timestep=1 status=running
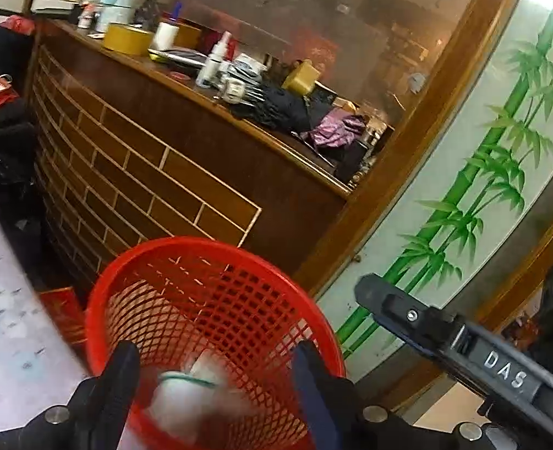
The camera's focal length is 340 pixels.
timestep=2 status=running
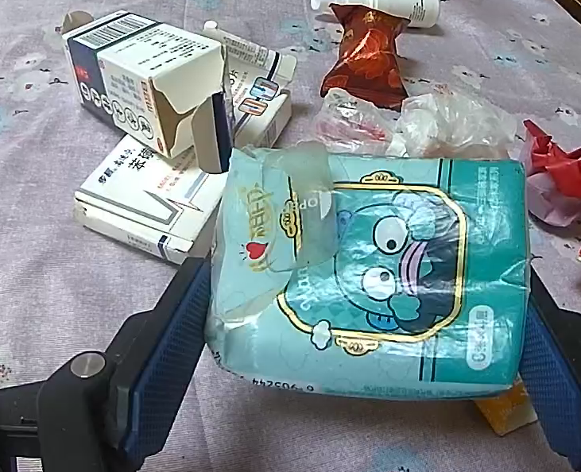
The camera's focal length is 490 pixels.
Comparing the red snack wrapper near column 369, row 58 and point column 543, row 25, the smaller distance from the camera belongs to the red snack wrapper near column 369, row 58.
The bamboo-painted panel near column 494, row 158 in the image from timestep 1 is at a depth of 48.5 cm.
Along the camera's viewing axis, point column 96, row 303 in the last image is 15.7 cm out.
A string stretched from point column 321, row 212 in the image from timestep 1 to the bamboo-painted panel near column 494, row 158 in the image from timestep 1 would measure 32.7 cm.
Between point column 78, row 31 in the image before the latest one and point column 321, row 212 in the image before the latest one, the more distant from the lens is point column 78, row 31 in the image before the latest one.
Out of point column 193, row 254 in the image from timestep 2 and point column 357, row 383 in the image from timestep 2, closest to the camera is point column 357, row 383 in the image from timestep 2.
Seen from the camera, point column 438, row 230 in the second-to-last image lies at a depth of 56.4 cm.
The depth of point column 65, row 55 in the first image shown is 68.5 cm.
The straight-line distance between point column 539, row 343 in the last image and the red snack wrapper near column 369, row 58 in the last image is 20.2 cm.
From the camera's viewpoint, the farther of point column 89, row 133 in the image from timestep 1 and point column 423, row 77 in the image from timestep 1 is point column 89, row 133 in the image from timestep 1.
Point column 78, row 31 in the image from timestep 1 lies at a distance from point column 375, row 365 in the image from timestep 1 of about 105.2 cm.
